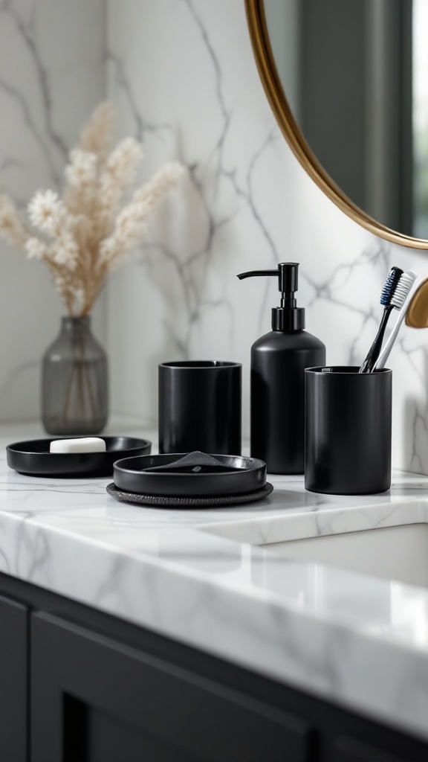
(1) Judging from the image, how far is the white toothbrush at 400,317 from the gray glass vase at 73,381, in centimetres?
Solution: About 46.9cm
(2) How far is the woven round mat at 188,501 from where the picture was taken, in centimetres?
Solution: About 112.6cm
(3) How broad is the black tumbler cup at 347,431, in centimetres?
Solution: About 6.9cm
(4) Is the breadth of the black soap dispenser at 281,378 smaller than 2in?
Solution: No
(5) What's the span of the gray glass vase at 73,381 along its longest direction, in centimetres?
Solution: About 12.8cm
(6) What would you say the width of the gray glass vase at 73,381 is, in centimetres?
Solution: About 7.2cm
